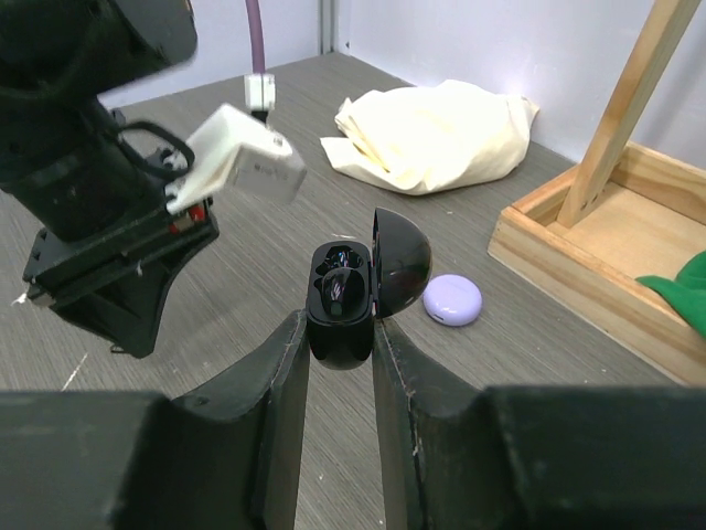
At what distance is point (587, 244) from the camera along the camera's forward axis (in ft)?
1.420

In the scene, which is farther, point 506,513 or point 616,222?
point 616,222

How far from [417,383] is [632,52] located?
0.382m

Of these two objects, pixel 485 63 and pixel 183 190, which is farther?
pixel 485 63

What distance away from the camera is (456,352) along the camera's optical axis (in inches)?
13.52

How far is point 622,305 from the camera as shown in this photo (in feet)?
1.101

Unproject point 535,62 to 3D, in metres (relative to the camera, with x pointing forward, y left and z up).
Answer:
(0.574, -0.252, 0.277)

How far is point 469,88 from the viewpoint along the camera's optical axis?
52.0 centimetres

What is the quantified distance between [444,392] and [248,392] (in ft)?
0.119

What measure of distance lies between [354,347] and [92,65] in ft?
0.451

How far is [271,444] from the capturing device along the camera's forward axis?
0.247ft

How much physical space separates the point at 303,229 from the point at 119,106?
0.431m

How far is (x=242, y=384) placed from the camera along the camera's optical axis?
8.5 centimetres

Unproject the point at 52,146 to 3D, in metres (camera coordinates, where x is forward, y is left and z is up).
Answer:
(0.187, 0.128, 0.054)

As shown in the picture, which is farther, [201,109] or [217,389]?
[201,109]

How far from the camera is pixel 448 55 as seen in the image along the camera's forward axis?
0.672 metres

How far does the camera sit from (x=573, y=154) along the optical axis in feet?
1.915

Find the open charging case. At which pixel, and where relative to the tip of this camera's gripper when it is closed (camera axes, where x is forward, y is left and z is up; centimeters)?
(338, 297), offset (-2.4, 0.0, 1.0)
